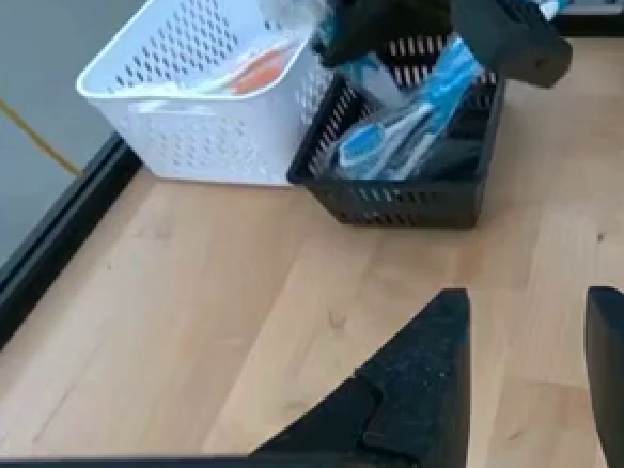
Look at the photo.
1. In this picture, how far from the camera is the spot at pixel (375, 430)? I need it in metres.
0.065 m from the camera.
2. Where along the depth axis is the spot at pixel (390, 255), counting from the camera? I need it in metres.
It's roughly 0.402 m from the lens.
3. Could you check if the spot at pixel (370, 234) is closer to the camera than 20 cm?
no
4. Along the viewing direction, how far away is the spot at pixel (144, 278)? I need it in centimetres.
The depth is 45.7 cm.
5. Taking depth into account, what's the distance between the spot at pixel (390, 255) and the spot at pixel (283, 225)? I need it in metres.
0.079 m or so.
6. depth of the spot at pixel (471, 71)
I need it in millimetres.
It's 405 mm away.
